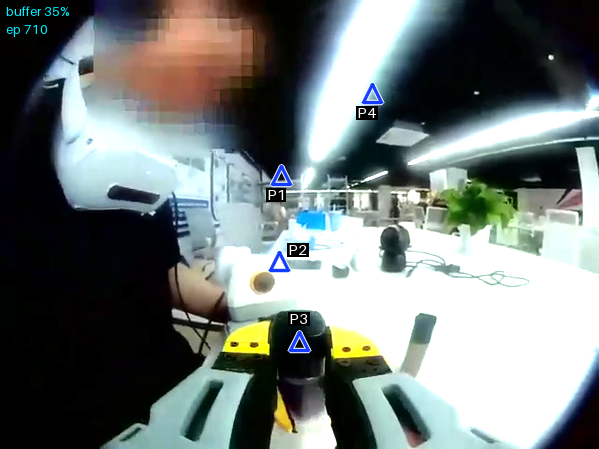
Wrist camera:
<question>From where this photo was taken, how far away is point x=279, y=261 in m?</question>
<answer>Around 0.20 m.</answer>
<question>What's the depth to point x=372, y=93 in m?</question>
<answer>Around 2.24 m.</answer>
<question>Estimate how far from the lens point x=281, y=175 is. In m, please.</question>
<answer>Around 5.43 m.</answer>
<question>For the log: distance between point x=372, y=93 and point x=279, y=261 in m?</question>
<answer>Around 3.02 m.</answer>
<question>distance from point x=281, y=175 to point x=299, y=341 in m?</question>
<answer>Around 5.64 m.</answer>
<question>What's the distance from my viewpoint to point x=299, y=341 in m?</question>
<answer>Around 0.09 m.</answer>
